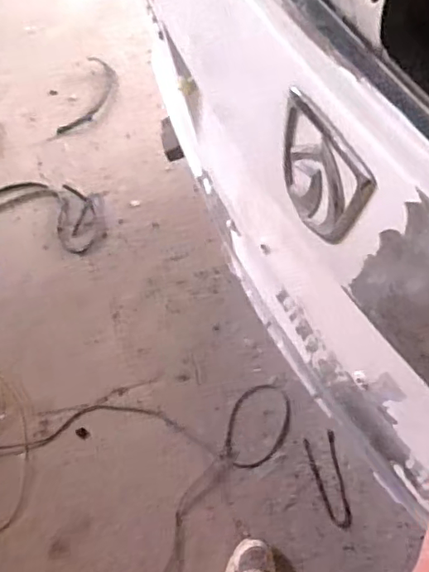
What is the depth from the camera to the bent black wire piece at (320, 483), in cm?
141.6
